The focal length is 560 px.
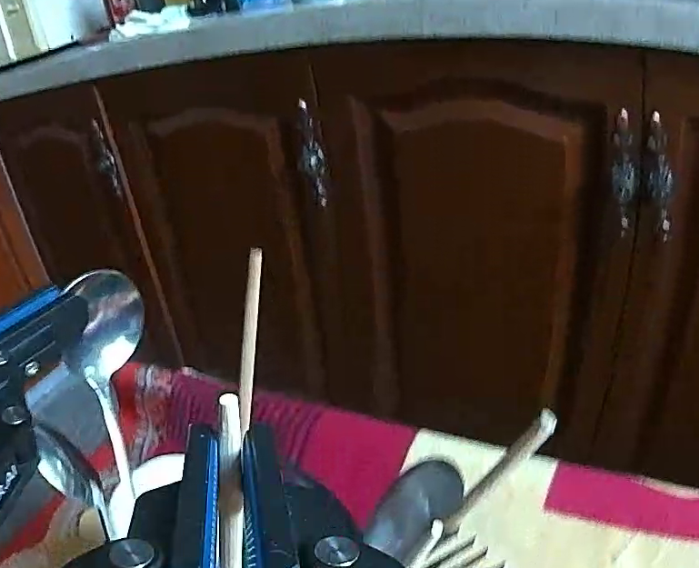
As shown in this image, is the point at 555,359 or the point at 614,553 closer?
the point at 614,553

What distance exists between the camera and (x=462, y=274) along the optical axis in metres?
0.737

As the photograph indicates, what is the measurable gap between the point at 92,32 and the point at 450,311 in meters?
1.082

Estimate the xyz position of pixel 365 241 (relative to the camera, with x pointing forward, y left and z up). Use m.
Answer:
(0.774, -0.023, 0.058)

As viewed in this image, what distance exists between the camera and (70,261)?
111.4 cm

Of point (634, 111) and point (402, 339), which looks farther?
point (402, 339)

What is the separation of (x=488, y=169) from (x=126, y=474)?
55.1 centimetres

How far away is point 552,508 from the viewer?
0.300 metres

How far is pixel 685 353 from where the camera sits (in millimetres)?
639

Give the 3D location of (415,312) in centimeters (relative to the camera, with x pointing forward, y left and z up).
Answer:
(80.5, -9.6, -4.0)

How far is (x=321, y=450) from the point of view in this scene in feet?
1.187

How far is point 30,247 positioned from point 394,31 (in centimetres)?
98.0

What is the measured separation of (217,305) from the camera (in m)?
0.983

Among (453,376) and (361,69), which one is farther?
(453,376)

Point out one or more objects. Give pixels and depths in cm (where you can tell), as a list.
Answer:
- patterned tablecloth (667, 565)
- white cup (154, 474)
- single wooden chopstick (233, 556)
- wooden stick (508, 465): 14.2 cm

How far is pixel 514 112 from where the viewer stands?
59.4 cm

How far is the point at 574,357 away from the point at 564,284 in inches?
4.47

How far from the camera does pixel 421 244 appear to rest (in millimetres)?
741
